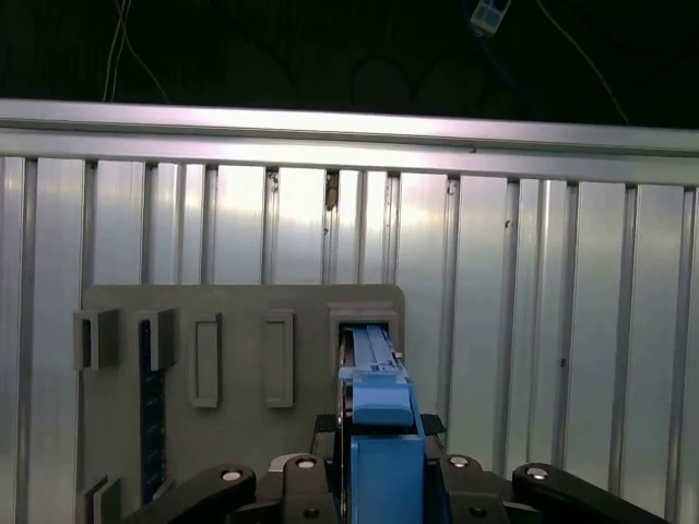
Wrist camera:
| the surface at (x=296, y=31) camera range | 1.111 meters |
| shallower of the surface at (x=372, y=67) and the surface at (x=401, y=251) | the surface at (x=401, y=251) |
| the surface at (x=249, y=87) distance to camera | 1.117 meters |
| distance between the surface at (x=401, y=251) and the surface at (x=372, y=67) | 0.972 meters |
| shallower of the surface at (x=658, y=496) and the surface at (x=375, y=60) | the surface at (x=658, y=496) |
| direct distance the surface at (x=658, y=496)–the surface at (x=609, y=253) | 0.168 meters |
| camera range to the surface at (x=609, y=253) | 0.289 meters |
